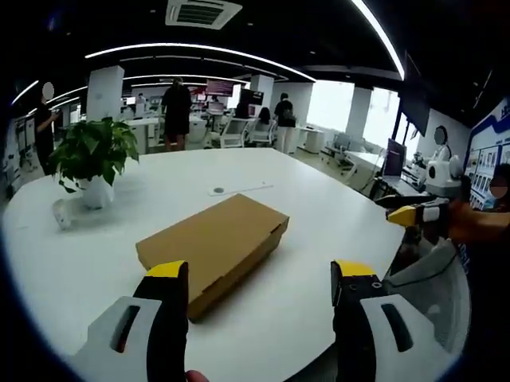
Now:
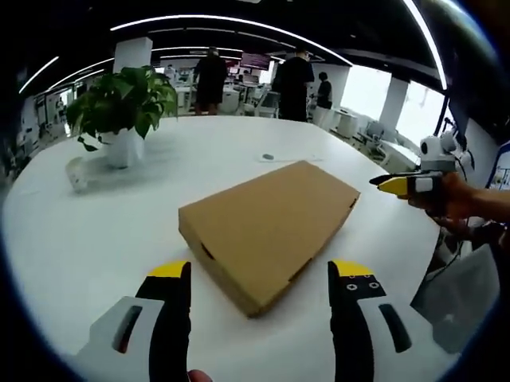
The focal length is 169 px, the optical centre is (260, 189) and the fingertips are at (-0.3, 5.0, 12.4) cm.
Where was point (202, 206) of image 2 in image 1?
[154, 240]
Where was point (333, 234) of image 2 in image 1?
[263, 255]
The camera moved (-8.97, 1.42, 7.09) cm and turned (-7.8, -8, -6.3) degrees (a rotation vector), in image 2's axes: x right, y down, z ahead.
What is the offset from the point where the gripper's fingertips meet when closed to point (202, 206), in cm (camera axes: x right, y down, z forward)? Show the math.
Match in image 1: (154, 240)
Lens distortion: too large to triangulate
Estimated depth ≈ 21.1 cm
Right of the camera ≈ -7.6 cm
Down from the camera ≈ 2.2 cm
Offset = (right, down, depth) − fingertips = (-7.6, 2.2, 21.1) − (-0.3, 5.0, 12.4) = (-7.3, -2.8, 8.7) cm
Is that point where the fingertips would close? no
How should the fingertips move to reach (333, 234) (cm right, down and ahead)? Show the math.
Match in image 1: (263, 255)
Lens distortion: too large to triangulate
Estimated depth ≈ 22.7 cm
Right of the camera ≈ 10.7 cm
Down from the camera ≈ 6.6 cm
Offset = (right, down, depth) − fingertips = (10.7, 6.6, 22.7) − (-0.3, 5.0, 12.4) = (11.0, 1.6, 10.3) cm
Is that point where the fingertips would close? no
